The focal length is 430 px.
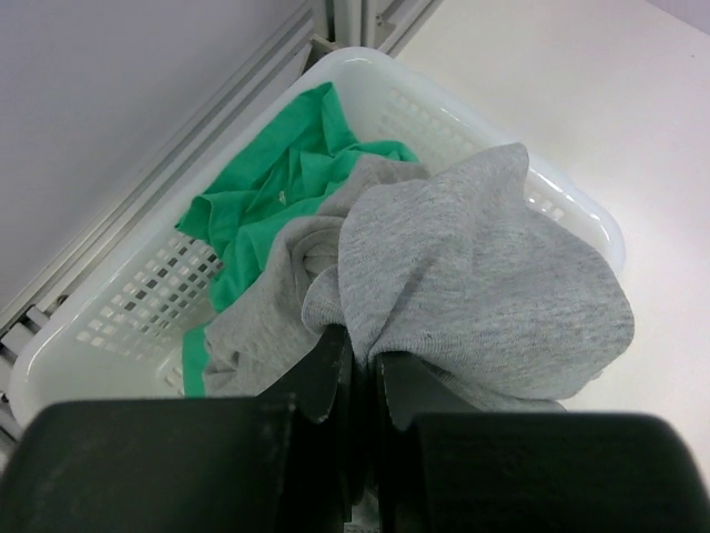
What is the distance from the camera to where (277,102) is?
31.2 cm

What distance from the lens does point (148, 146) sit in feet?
1.43

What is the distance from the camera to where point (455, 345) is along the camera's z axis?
110 millimetres

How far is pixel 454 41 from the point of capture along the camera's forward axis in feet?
1.54

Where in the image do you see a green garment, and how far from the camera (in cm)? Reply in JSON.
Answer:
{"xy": [279, 183], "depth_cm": 32.9}

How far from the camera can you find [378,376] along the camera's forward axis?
0.301 ft

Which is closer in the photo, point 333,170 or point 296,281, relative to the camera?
point 296,281

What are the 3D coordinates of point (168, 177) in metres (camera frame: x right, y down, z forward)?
(-0.192, -0.090, 0.431)

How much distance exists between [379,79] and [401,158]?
0.06m

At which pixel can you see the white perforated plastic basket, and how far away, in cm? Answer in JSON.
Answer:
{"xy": [372, 58], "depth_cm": 33.1}

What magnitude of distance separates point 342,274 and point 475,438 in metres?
0.09

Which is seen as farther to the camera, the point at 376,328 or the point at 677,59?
the point at 677,59

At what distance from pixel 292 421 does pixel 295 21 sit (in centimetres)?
55.3

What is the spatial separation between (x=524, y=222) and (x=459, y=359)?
0.175ft

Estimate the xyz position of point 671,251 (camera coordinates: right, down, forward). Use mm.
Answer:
(297, -15, 409)

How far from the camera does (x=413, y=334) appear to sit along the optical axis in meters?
0.11

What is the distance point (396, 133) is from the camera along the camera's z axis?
361mm

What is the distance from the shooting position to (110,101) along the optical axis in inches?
14.73

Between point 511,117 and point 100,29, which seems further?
point 511,117
